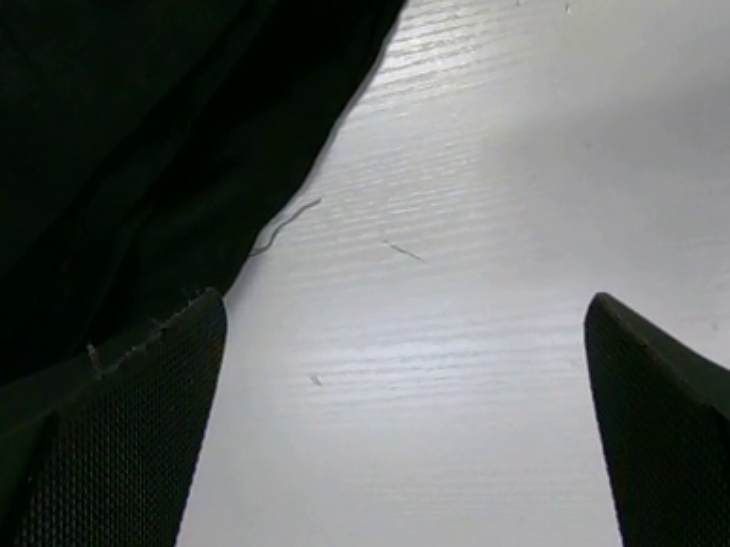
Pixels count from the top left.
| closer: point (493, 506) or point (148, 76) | Point (148, 76) |
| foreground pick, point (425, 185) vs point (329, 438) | Point (425, 185) |
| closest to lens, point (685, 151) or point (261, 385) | Point (685, 151) |
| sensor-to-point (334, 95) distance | 266 millimetres |
